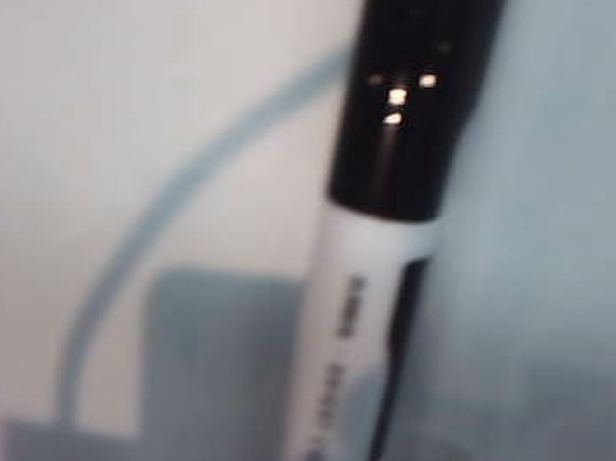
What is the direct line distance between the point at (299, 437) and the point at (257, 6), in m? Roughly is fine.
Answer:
approx 0.06 meters
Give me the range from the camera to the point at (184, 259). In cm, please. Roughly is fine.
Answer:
That's 12 centimeters.
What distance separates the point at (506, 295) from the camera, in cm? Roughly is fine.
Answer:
Roughly 10 centimeters from the viewpoint.
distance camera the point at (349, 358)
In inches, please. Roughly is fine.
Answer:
That's 4 inches.
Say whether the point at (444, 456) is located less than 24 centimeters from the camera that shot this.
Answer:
yep
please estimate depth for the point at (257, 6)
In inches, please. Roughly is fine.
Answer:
Depth: 4 inches.
